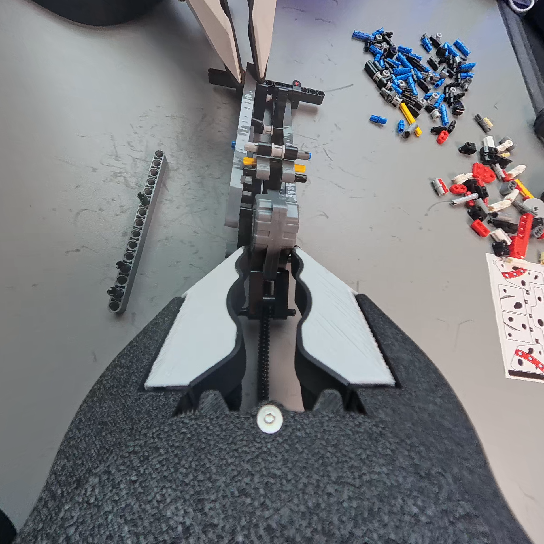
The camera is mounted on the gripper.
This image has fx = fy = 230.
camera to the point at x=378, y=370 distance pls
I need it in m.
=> 0.066 metres
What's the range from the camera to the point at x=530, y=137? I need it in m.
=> 0.267 metres
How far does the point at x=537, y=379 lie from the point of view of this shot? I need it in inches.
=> 7.3 inches
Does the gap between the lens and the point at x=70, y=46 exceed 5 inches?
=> yes
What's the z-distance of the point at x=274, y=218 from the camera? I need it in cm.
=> 11.9 centimetres
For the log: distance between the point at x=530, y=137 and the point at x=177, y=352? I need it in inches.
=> 16.8 inches
